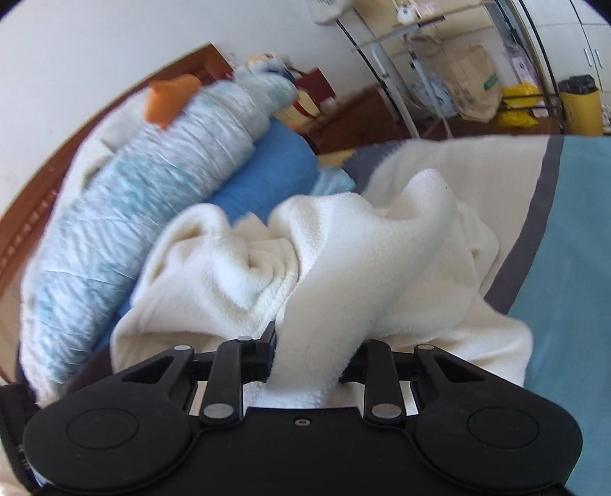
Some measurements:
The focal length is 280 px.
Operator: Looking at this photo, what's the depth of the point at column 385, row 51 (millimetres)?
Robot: 1366 millimetres or so.
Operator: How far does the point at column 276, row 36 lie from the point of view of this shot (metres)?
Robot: Around 1.105 metres.
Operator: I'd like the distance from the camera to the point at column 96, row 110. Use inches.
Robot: About 31.0 inches from the camera.
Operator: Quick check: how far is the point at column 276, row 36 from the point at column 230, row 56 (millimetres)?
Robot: roughly 300 millimetres
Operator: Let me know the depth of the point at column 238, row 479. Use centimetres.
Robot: Around 3.9 centimetres.
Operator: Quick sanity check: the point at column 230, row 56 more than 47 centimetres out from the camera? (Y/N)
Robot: Y.
